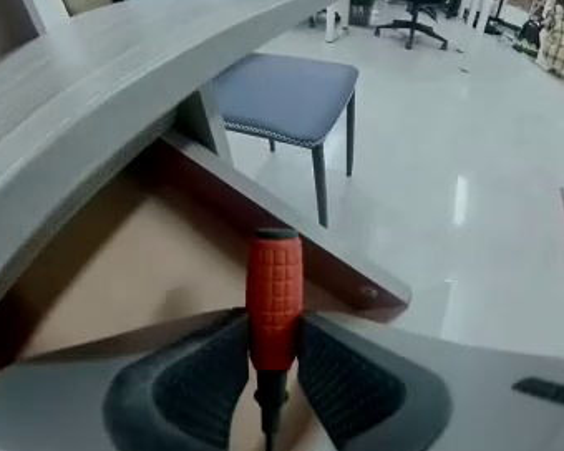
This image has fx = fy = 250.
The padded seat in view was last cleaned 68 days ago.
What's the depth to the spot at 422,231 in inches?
~32.8in

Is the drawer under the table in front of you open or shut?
Open

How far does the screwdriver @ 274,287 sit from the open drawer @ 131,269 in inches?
~4.3in

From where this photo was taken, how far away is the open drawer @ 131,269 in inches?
~6.1in

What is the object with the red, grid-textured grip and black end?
A screwdriver

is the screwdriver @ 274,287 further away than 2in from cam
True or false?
True

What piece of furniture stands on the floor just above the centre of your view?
It is a chair with a padded blue-grey seat and dark legs.

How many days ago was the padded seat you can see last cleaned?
The padded seat was last cleaned 68 days ago.

